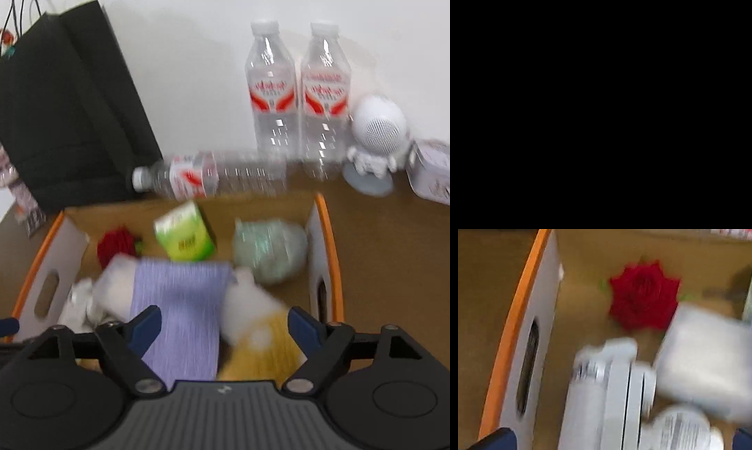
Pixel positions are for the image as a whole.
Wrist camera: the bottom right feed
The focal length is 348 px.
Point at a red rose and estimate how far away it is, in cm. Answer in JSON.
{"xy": [644, 300], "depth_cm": 25.7}
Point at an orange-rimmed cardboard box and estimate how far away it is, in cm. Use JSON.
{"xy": [509, 354], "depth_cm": 17.8}
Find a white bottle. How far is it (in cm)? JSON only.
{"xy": [581, 428], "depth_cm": 20.0}
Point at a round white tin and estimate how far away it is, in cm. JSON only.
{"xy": [681, 435], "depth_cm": 21.4}
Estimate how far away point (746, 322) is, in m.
0.270
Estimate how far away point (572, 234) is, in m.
0.260
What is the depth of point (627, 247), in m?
0.268
